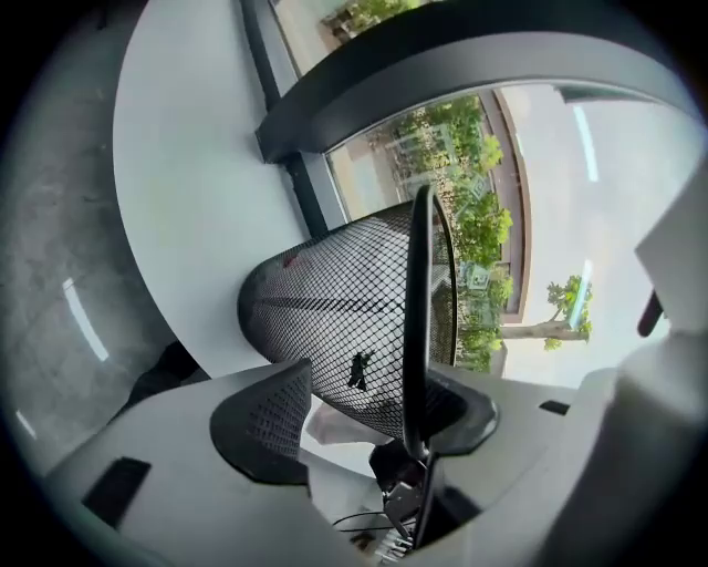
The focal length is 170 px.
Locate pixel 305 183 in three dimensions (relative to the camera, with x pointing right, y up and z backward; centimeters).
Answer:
(-9.2, 18.4, -27.2)

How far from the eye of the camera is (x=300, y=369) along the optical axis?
76mm

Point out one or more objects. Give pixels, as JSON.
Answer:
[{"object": "trash bin", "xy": [332, 310]}]

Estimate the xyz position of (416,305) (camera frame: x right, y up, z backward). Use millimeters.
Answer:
(23, -8, -61)

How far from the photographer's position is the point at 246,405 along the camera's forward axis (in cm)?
4.2

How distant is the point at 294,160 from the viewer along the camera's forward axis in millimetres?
259

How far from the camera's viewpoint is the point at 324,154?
0.288m

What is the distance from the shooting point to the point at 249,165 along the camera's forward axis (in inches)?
8.82

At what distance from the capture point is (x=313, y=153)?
26.9 cm

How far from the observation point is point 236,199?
8.43 inches

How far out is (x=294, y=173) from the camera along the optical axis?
0.272m
